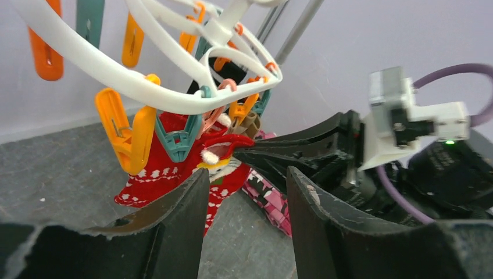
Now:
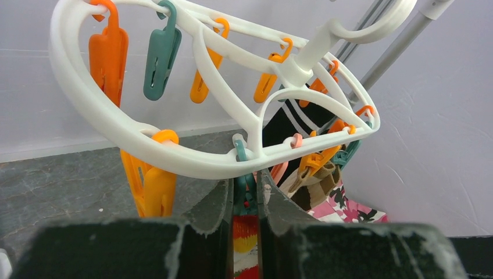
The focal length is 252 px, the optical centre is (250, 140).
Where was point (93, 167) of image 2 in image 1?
[22, 158]
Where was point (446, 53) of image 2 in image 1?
[349, 21]
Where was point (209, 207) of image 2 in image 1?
on the gripper
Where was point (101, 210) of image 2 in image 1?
[43, 199]
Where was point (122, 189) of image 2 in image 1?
[63, 175]
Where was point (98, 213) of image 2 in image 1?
[40, 203]
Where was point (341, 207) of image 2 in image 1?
hidden
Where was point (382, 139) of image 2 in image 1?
[308, 100]
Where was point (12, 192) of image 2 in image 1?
out of view
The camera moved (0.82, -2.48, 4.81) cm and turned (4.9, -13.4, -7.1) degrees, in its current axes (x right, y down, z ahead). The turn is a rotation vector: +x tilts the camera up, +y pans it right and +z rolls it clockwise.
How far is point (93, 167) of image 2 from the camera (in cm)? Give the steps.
Match in image 1: (22, 158)
Lens distortion: small
Without the rotation = (22, 158) rotated by (-4.9, 13.4, 7.1) degrees = (109, 154)
Disparity in x = 109 - 93 = 16 px
Pixels from centre = 109 - 250 = -141 px
Depth = (focal length * move right - pixels from centre * move ahead) / disparity = (252 * 0.82 - (-141) * 4.81) / 16 = (206.64 - (-678.21)) / 16 = 884.85 / 16 = 55.3 cm
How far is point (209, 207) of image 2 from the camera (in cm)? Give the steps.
Match in image 1: it moves with the camera, so can't triangulate
Estimated depth ~ 8.6 cm
